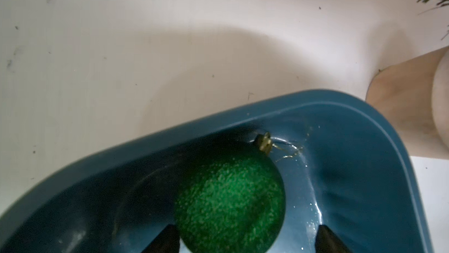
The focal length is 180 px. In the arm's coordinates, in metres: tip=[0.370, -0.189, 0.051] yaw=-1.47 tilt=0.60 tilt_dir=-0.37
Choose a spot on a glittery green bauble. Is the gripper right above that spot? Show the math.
Glittery green bauble: pixel (229, 211)
Spot straight below the gripper: (247, 235)
Offset right in the image ≈ -0.012 m
Offset up in the image ≈ 0.016 m
Image right, in the arm's axes = (cos(yaw), sin(yaw)) = (cos(-1.47), sin(-1.47)) = (0.101, -0.995)
Image up, in the arm's axes = (-sin(yaw), cos(yaw)) = (0.995, 0.101)
Move = offset right * image right + offset up * image up = -0.012 * (0.101, -0.995) + 0.016 * (0.995, 0.101) = (0.015, 0.014) m
Target = tip + move = (0.370, -0.189) + (0.015, 0.014) = (0.385, -0.175) m
Distance to move = sqrt(0.015^2 + 0.014^2) = 0.021 m
Lined up (within 0.02 m)? 0.021 >= 0.02, so no
